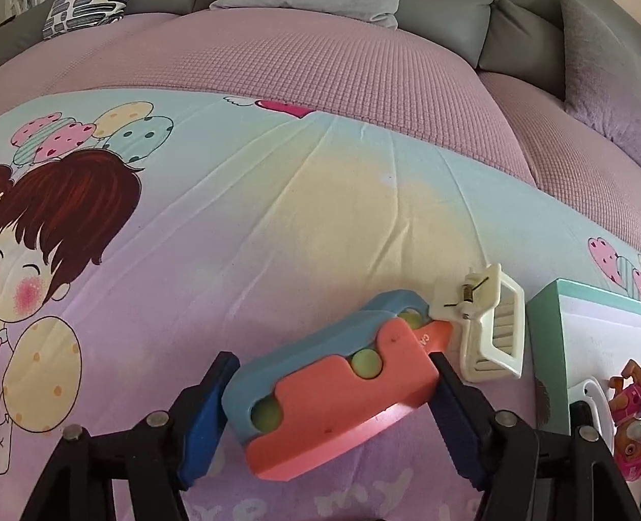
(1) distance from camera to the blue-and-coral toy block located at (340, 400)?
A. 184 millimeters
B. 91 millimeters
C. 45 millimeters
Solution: B
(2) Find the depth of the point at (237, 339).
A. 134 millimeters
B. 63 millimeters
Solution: A
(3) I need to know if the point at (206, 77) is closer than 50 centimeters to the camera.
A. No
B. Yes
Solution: B
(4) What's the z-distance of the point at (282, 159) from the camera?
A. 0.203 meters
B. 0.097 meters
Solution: A
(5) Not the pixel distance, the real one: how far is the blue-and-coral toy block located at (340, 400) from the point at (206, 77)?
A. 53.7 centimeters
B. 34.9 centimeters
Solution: B
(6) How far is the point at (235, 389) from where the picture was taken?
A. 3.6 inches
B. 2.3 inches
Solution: A
